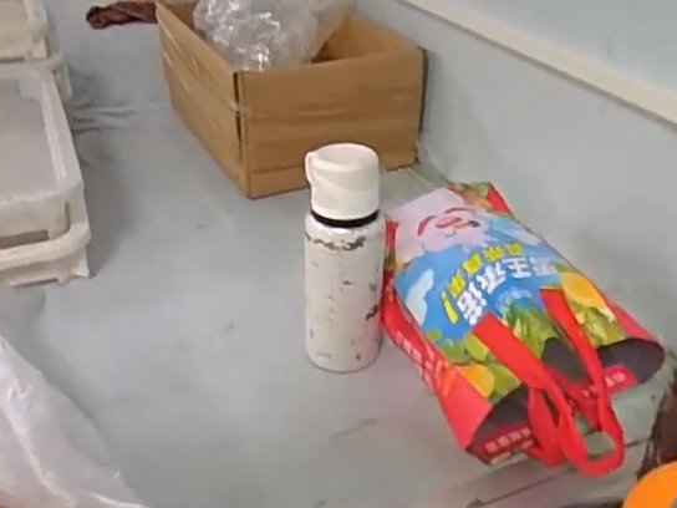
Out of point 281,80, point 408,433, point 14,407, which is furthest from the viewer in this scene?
point 281,80

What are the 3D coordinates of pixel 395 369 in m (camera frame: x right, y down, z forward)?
(0.058, 0.119, 0.734)

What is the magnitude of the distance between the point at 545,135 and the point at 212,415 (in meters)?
0.52

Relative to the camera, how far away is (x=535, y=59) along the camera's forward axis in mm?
812

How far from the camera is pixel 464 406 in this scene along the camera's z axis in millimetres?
605

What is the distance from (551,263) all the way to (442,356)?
0.450 feet

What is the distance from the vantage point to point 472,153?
1007 mm

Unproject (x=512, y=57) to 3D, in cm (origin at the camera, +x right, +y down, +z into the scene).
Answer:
(21.1, -23.8, 86.4)

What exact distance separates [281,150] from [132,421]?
19.35 inches

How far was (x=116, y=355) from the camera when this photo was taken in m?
0.75

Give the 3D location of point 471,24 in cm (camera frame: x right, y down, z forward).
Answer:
(16.8, -29.0, 90.1)

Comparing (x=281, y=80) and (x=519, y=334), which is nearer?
(x=519, y=334)

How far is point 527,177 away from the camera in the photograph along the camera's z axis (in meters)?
0.93

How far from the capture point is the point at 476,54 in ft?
3.13

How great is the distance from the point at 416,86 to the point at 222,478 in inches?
25.50

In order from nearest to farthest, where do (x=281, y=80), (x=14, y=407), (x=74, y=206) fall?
(x=14, y=407) < (x=74, y=206) < (x=281, y=80)

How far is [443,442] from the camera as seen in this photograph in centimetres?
64.9

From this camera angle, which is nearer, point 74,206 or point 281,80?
point 74,206

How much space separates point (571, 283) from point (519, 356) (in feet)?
0.30

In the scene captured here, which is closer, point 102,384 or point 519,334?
point 519,334

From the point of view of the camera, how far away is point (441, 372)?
626 mm

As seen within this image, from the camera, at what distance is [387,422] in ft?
2.23

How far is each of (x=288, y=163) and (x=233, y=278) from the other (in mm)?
220
